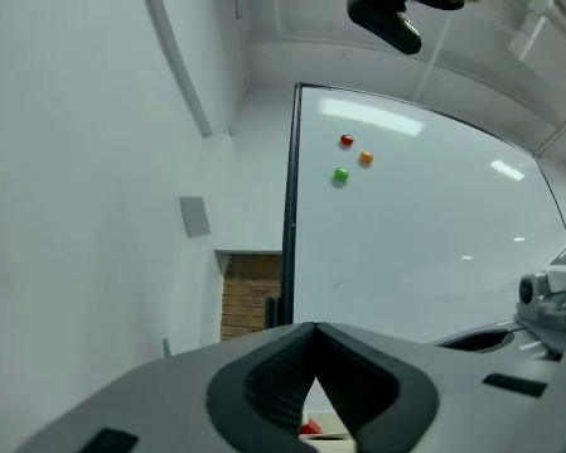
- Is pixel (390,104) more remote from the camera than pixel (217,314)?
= no
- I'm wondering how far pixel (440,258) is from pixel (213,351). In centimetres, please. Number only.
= 36.8
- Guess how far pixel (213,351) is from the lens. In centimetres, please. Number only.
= 6.8
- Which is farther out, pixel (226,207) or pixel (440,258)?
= pixel (226,207)
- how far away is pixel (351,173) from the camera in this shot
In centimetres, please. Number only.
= 34.2
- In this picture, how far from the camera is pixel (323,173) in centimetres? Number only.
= 34.3
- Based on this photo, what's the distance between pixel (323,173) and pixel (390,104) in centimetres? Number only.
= 36.2
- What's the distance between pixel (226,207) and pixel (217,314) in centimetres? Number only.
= 61.7
